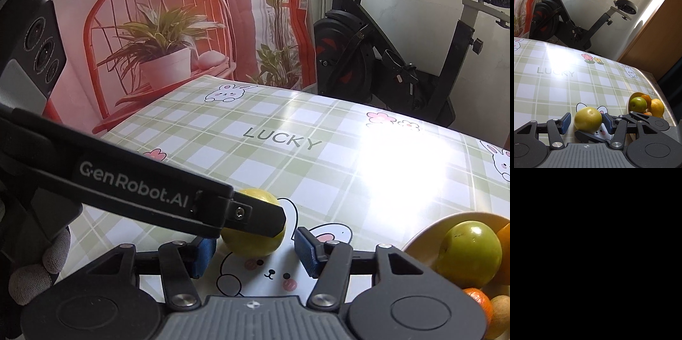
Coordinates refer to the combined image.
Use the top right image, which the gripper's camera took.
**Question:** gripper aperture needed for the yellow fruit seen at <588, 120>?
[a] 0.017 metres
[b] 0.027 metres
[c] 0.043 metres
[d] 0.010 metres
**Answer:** c

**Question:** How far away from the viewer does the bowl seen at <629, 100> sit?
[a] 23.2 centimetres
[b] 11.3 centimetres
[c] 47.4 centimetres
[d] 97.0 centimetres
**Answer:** a

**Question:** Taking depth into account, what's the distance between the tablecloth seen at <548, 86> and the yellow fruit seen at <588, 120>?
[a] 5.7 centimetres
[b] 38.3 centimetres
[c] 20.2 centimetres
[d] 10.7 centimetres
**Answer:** d

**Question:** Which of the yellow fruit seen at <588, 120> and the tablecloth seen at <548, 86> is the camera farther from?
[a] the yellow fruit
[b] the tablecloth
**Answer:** b

